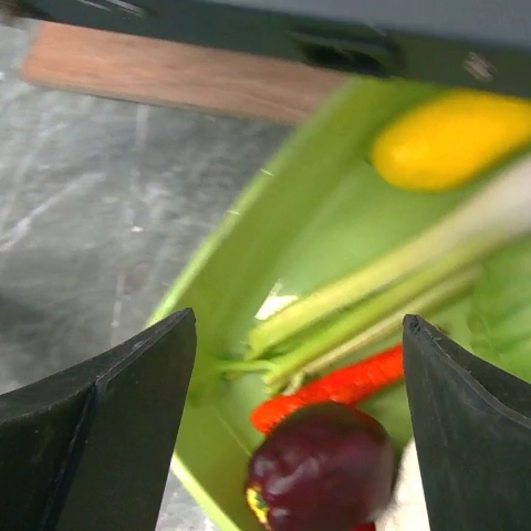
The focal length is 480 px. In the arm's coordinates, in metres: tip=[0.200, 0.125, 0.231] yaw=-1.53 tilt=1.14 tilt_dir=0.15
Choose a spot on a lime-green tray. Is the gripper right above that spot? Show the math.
Lime-green tray: pixel (316, 218)
Where the gripper would land: (371, 360)
Error right in the image ~ -0.039 m
Error up in the image ~ 0.109 m
Image right, in the arm's axes = (cos(yaw), sin(yaw)) = (cos(-1.53), sin(-1.53)) = (0.041, -0.999)
Image up, in the arm's axes = (-sin(yaw), cos(yaw)) = (0.999, 0.041)
Move = error right * image right + error up * image up = -0.039 * (0.041, -0.999) + 0.109 * (0.999, 0.041) = (0.107, 0.043) m
Target = tip + move = (0.200, 0.125) + (0.107, 0.043) = (0.307, 0.168) m
Distance to move = sqrt(0.107**2 + 0.043**2) = 0.115 m
Lined up (within 0.02 m)? 0.115 >= 0.02, so no
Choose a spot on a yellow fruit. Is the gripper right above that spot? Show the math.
Yellow fruit: pixel (472, 126)
Where the gripper would land: (371, 360)
Error right in the image ~ 0.078 m
Error up in the image ~ 0.151 m
Image right, in the arm's axes = (cos(yaw), sin(yaw)) = (cos(-1.53), sin(-1.53)) = (0.041, -0.999)
Image up, in the arm's axes = (-sin(yaw), cos(yaw)) = (0.999, 0.041)
Move = error right * image right + error up * image up = 0.078 * (0.041, -0.999) + 0.151 * (0.999, 0.041) = (0.154, -0.072) m
Target = tip + move = (0.200, 0.125) + (0.154, -0.072) = (0.354, 0.053) m
Distance to move = sqrt(0.154**2 + (-0.072)**2) = 0.170 m
Lined up (within 0.02 m)? 0.170 >= 0.02, so no
